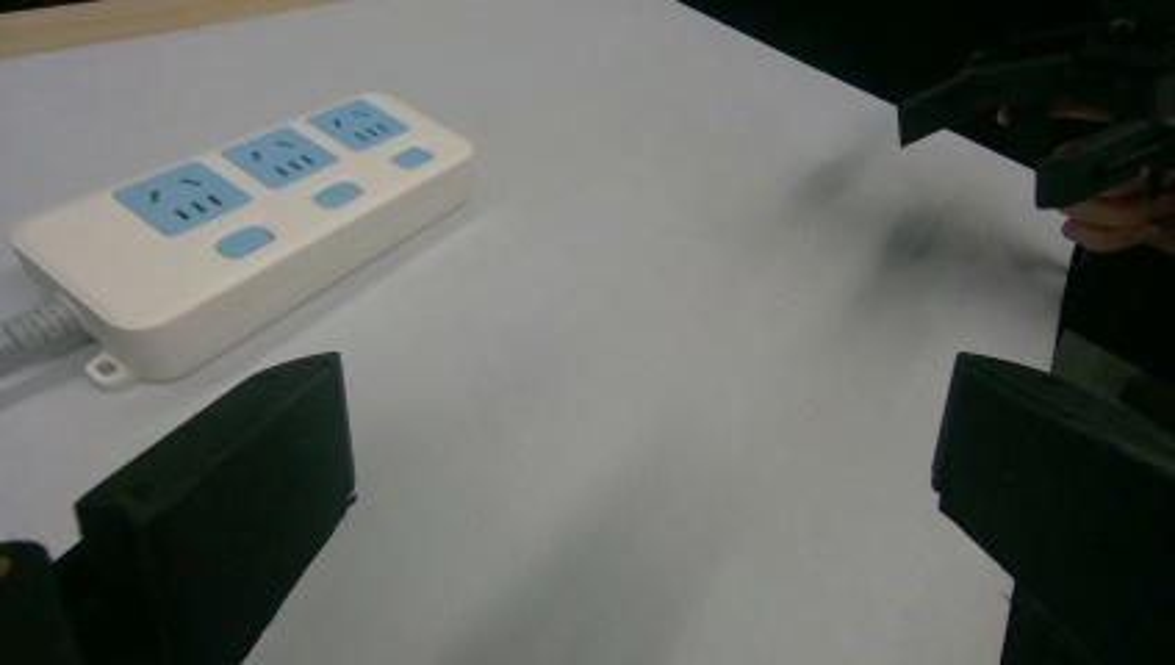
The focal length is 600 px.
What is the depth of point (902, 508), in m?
0.237
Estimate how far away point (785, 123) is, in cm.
44.4
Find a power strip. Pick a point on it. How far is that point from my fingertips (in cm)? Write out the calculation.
Where the fingertips would meet: pixel (638, 372), depth ≈ 11.4 cm
Power strip: pixel (242, 223), depth ≈ 22.0 cm
Ahead = object depth - fingertip depth = 22.0 - 11.4 = 10.6 cm
Right of the fingertips ≈ -13.7 cm
Down from the fingertips ≈ -4.8 cm
Total distance = √(ahead² + right² + down²) = √(10.6² + (-13.7)² + (-4.8)²) = 18.0 cm
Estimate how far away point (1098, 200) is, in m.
0.299
